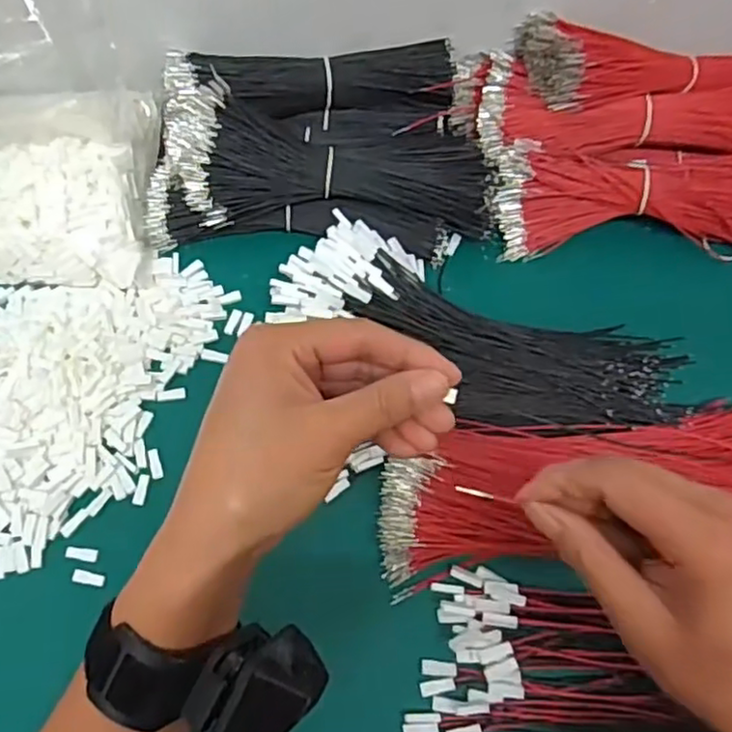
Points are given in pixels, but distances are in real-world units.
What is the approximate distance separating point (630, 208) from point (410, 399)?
12.45 inches

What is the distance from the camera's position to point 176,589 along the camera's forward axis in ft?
0.819

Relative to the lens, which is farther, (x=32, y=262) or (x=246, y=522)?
(x=32, y=262)

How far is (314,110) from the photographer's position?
0.533m

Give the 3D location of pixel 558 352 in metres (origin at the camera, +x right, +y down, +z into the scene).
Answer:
(0.132, -0.010, 0.481)

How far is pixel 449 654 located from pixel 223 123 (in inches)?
15.01

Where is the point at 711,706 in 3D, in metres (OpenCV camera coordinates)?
(0.126, 0.125, 0.268)

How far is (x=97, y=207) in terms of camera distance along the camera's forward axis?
18.35 inches

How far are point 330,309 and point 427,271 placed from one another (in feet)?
0.320

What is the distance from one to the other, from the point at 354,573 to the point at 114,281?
0.263m

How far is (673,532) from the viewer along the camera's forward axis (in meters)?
0.264

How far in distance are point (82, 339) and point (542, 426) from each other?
0.319 metres

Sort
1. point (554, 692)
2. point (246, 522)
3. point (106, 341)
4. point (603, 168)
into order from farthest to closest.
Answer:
point (603, 168)
point (106, 341)
point (554, 692)
point (246, 522)

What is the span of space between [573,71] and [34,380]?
0.436 metres

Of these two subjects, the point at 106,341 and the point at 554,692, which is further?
the point at 106,341

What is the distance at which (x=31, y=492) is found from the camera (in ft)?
1.368

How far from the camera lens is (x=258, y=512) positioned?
9.89 inches

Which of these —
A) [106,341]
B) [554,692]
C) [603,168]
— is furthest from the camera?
[603,168]

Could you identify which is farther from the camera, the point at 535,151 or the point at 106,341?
the point at 535,151

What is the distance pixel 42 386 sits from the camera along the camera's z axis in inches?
17.16

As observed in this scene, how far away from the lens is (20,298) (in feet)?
1.557

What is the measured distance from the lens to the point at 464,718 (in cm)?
39.2

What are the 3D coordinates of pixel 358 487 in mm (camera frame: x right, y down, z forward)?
(-6, 78, 442)
